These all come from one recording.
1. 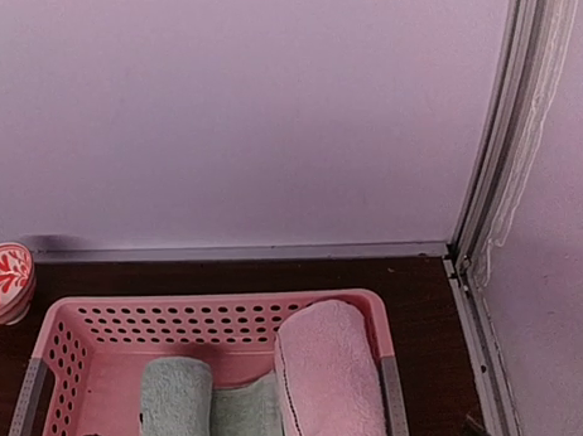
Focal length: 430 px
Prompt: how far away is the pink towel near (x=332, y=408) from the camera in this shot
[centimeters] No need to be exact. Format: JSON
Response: {"result_cm": 27}

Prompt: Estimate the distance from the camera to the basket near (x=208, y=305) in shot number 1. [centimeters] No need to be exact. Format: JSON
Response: {"result_cm": 34}

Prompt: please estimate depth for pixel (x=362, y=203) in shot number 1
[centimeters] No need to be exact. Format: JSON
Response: {"result_cm": 48}

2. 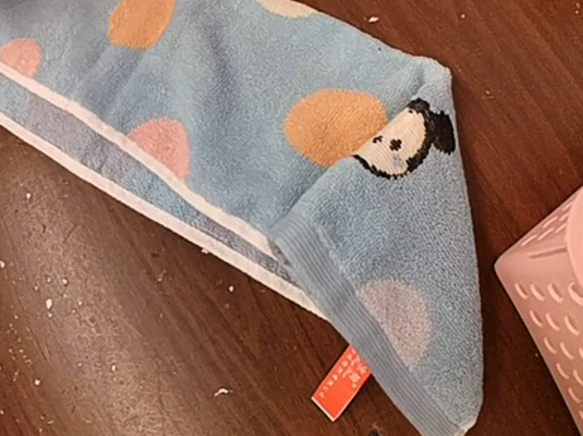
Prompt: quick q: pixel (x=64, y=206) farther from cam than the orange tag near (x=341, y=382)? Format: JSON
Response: {"result": true}

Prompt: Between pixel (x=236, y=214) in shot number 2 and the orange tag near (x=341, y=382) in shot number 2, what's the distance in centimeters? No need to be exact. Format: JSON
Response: {"result_cm": 9}

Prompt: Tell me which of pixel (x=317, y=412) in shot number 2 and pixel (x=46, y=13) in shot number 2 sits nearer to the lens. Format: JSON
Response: {"result": "pixel (x=317, y=412) in shot number 2"}

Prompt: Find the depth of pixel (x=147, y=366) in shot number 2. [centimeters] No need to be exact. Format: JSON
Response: {"result_cm": 19}

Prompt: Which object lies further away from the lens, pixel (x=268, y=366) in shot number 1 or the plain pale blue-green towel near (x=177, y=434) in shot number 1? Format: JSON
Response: {"result": "pixel (x=268, y=366) in shot number 1"}

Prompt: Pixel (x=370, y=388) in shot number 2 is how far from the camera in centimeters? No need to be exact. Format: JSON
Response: {"result_cm": 18}

